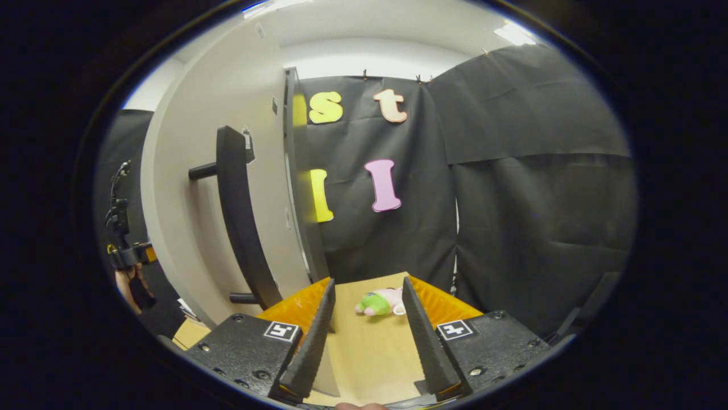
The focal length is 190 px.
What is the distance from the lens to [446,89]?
821mm

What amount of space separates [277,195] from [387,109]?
96.0cm

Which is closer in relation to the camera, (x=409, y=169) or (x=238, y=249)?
(x=238, y=249)

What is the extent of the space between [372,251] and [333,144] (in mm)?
710

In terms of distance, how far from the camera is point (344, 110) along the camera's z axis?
0.916 metres

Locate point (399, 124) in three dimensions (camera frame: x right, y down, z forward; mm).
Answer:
(199, -569, 970)

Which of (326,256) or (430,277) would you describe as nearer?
(326,256)

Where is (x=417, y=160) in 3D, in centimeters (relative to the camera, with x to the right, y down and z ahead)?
(29.7, -31.6, 100.1)

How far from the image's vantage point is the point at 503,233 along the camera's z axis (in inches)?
29.12

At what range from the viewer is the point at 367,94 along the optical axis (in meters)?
0.939

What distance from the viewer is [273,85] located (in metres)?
0.254

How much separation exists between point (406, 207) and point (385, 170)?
0.266m

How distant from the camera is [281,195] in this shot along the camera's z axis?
1.073 ft

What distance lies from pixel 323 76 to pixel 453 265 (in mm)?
1721

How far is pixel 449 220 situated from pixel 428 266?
0.366 meters

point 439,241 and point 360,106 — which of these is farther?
point 439,241

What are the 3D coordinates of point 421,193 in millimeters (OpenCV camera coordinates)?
(324, -103, 1027)

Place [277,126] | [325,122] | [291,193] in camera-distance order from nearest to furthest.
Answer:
[277,126], [291,193], [325,122]

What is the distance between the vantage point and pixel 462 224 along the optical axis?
100.6cm

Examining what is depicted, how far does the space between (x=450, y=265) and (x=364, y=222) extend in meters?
0.703

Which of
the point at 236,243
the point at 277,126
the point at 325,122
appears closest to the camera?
the point at 236,243

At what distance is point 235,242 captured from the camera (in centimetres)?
7.3

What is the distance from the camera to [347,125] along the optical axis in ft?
3.052
